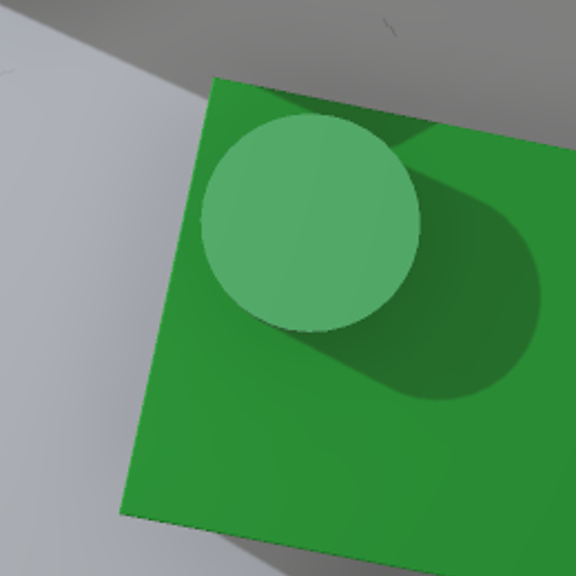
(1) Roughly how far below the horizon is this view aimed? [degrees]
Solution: about 87 degrees
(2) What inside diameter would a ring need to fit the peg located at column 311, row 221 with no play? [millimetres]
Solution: about 50 mm
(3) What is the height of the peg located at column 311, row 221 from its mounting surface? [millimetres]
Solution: about 19 mm
